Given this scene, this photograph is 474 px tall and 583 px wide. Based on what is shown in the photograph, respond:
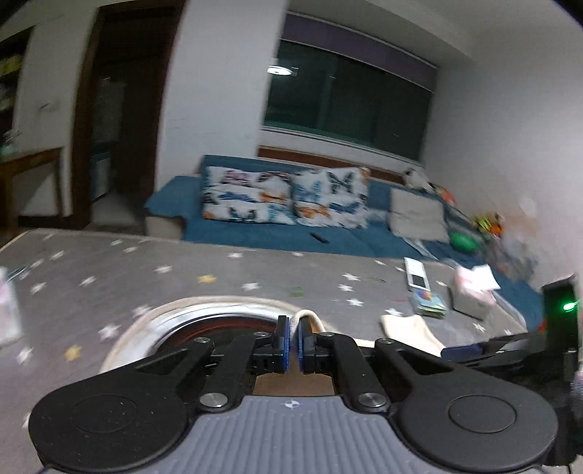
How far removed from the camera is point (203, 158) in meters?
1.827

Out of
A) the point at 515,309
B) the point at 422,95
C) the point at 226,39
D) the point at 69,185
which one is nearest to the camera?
the point at 515,309

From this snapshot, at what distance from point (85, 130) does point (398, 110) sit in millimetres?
3287

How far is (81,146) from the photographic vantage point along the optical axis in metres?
1.644

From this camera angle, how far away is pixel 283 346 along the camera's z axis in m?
0.105

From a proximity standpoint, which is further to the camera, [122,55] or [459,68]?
[459,68]

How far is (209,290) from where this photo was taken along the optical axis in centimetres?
40.6

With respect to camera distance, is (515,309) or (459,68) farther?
(459,68)

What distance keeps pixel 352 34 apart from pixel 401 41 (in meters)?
0.564

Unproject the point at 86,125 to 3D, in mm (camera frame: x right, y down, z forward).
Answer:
(-1790, -1132, 1616)

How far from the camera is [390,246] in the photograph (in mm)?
1792

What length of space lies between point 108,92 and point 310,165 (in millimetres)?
3009

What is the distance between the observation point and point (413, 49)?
2.199m

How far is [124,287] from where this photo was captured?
359 millimetres

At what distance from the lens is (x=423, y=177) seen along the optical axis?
2384mm

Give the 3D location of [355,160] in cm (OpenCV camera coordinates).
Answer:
(63.6, -97.0, 259.3)

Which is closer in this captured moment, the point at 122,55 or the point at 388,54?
the point at 122,55

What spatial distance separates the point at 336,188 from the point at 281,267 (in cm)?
159.6

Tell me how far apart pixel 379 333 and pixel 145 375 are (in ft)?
1.200

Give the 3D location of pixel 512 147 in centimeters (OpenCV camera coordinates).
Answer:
(196.1, -97.3, 167.6)

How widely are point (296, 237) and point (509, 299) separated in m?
1.417

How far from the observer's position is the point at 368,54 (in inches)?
89.96

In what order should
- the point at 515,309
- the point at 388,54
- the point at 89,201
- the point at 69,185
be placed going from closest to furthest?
the point at 515,309 < the point at 69,185 < the point at 89,201 < the point at 388,54
